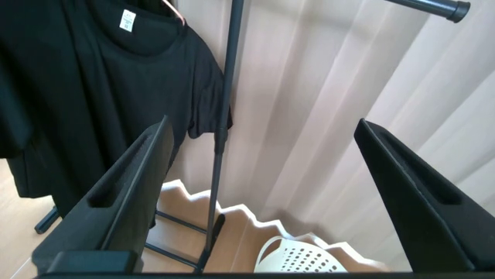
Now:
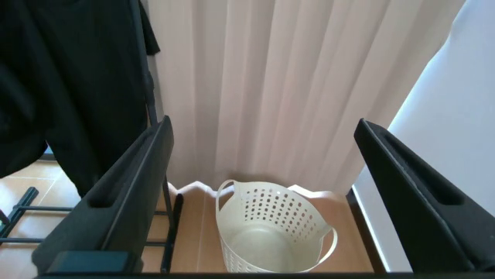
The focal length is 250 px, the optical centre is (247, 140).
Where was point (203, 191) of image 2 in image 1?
[247, 217]
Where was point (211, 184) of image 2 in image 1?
[257, 214]
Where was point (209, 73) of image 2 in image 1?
[290, 116]
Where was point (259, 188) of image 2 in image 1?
[306, 249]
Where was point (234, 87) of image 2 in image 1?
[313, 137]
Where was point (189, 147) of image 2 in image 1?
[246, 176]
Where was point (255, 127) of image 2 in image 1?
[322, 180]
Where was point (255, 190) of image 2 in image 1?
[302, 249]
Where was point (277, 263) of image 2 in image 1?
out of view
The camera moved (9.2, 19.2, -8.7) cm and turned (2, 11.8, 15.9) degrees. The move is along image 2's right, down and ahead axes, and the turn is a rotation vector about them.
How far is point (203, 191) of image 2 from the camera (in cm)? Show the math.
Match in image 1: (247, 217)
Lens distortion: small
Corrected for the turn = (247, 217) rotated by (-2, -11.8, -15.9) degrees = (218, 232)
Disparity in y = 232 - 191 = 41 px
Pixels from centre = 232 - 140 = 92 px
Depth = (focal length * move down - pixels from centre * move ahead) / disparity = (250 * 19.2 - 92 * (-8.7)) / 41 = (4800 - (-800.4)) / 41 = 5600.4 / 41 = 136.6 cm
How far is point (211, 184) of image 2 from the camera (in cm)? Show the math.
Match in image 1: (257, 214)
Lens distortion: small
Corrected for the turn = (257, 214) rotated by (-2, -11.8, -15.9) degrees = (227, 225)
Disparity in y = 225 - 184 = 41 px
Pixels from centre = 225 - 140 = 85 px
Depth = (focal length * move down - pixels from centre * move ahead) / disparity = (250 * 19.2 - 85 * (-8.7)) / 41 = (4800 - (-739.5)) / 41 = 5539.5 / 41 = 135.1 cm
